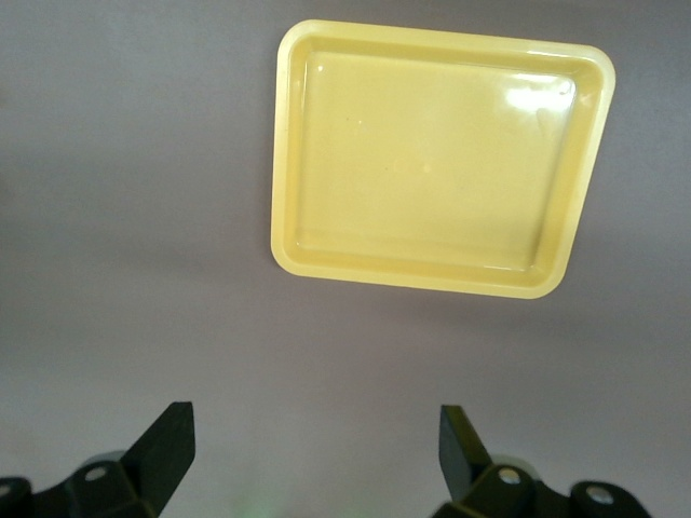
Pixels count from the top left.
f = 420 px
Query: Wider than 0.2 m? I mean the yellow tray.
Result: Yes.
